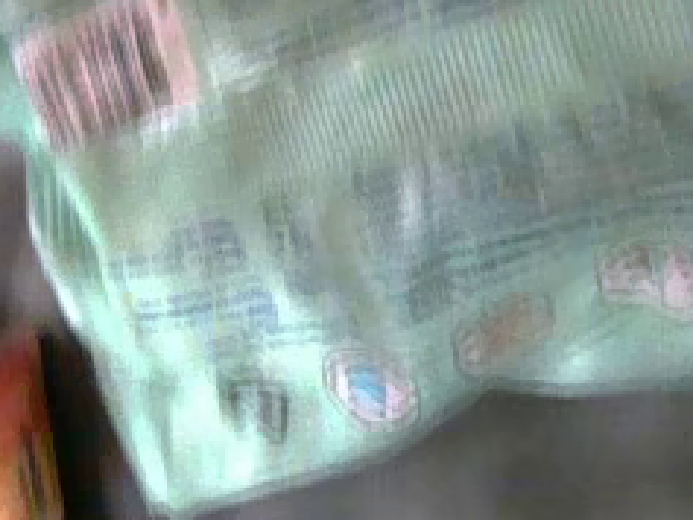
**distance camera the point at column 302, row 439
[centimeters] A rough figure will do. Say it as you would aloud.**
Thirteen centimetres.

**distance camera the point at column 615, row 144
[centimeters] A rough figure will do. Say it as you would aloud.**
Ten centimetres.

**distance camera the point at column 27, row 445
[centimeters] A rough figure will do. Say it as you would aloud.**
Fifteen centimetres.

